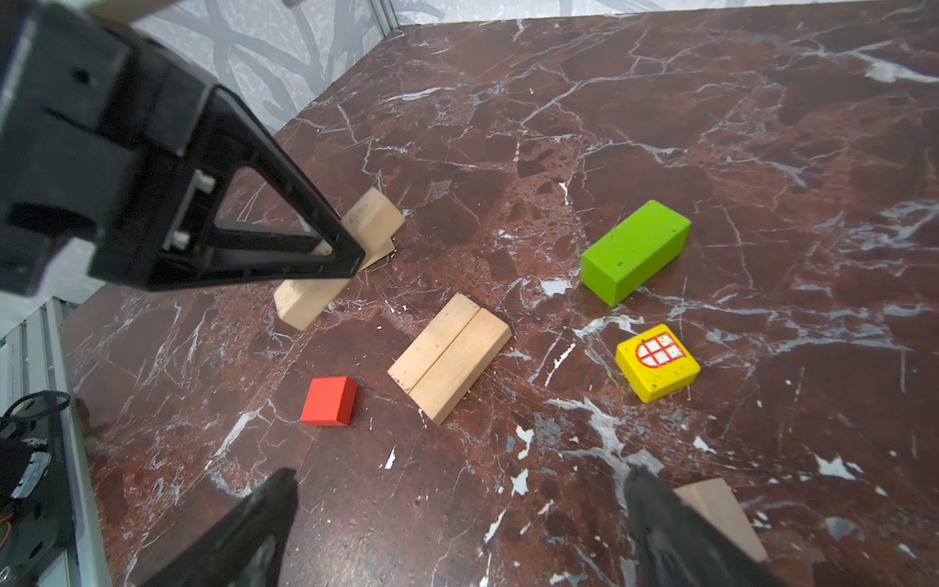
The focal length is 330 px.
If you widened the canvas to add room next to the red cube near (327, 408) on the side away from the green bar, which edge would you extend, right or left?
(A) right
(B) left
(B) left

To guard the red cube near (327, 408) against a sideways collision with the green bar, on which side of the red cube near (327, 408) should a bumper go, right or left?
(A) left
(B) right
(B) right

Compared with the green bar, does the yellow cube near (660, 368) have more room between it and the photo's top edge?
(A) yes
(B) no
(A) yes

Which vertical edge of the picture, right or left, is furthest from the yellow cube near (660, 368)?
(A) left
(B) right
(A) left

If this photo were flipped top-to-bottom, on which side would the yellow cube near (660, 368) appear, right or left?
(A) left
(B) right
(B) right

